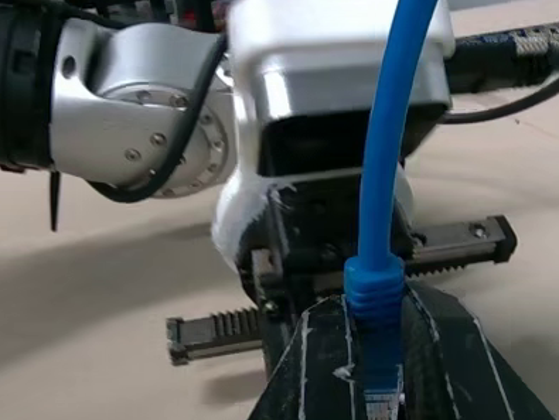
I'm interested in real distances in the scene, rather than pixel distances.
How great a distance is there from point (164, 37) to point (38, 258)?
0.121 m

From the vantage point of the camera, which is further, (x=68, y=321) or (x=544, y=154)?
(x=544, y=154)

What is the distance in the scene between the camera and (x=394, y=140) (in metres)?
0.082

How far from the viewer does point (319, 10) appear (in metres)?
0.123

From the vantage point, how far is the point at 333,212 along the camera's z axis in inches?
5.84

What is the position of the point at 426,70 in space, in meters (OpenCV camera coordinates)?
(0.031, -0.030, 0.118)

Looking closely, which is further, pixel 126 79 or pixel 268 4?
pixel 126 79

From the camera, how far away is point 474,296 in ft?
0.658

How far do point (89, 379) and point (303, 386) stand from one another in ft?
0.462

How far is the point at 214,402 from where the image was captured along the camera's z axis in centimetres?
17.0

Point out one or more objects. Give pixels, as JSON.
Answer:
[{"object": "blue cable", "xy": [394, 119]}]

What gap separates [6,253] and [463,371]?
0.849 feet

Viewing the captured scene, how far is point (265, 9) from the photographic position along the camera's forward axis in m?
0.124

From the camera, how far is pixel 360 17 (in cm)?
12.3

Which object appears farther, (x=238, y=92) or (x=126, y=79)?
(x=126, y=79)

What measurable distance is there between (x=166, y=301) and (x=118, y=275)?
34mm

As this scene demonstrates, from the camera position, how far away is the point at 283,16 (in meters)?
0.123

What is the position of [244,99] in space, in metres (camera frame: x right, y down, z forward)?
(-0.008, -0.025, 0.132)
